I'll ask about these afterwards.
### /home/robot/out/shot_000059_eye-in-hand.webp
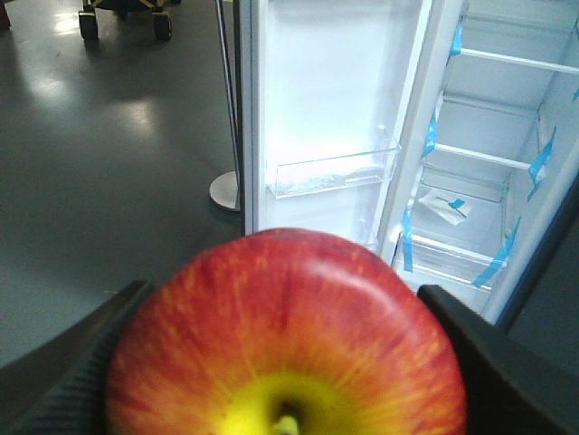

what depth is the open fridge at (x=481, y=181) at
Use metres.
The camera is 1.53 metres from the open fridge at (x=481, y=181).

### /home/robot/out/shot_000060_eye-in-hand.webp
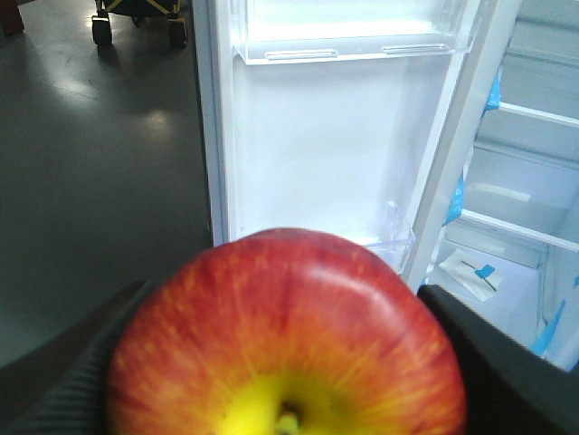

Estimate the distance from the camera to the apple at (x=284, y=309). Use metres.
That's 0.08 metres.

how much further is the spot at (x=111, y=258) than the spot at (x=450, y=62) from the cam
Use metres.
Estimated 1.09 metres.

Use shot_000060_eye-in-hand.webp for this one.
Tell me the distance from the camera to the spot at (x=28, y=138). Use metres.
That's 2.30 metres.

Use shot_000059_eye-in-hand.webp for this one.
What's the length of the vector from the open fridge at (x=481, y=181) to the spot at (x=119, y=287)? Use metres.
About 1.27 metres.

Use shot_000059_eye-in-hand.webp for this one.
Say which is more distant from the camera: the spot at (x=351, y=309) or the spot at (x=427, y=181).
Farther: the spot at (x=427, y=181)

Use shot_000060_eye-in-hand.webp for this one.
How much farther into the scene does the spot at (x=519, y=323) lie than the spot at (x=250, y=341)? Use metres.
Looks like 1.07 metres.

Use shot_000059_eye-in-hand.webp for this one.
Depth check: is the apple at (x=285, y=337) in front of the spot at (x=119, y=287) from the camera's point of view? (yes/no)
Yes.

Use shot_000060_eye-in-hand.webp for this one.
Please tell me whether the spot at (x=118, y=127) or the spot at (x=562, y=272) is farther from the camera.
The spot at (x=118, y=127) is further away.

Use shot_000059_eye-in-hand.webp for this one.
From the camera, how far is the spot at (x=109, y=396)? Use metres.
Close to 0.08 metres.

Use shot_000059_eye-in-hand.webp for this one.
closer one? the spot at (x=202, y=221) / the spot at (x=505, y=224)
It's the spot at (x=505, y=224).

